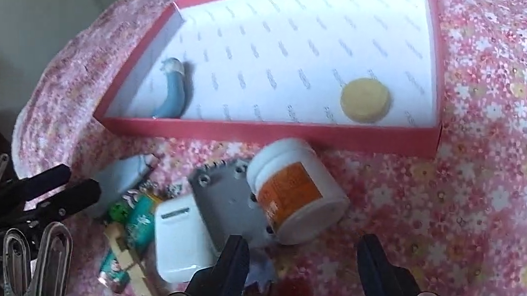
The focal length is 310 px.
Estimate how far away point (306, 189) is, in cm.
14.0
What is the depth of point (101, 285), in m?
0.182
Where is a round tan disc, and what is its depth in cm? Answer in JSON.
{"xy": [366, 99], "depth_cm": 18.7}
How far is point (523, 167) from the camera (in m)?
0.147
